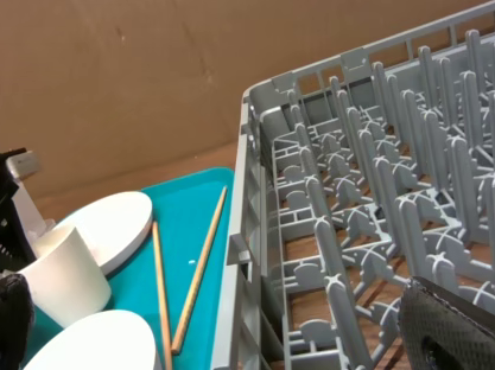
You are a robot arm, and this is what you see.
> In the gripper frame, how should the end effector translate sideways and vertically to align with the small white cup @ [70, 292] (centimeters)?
13.5 centimeters to the left; 19.3 centimeters down
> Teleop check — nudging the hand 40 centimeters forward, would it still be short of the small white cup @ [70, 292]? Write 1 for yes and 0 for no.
0
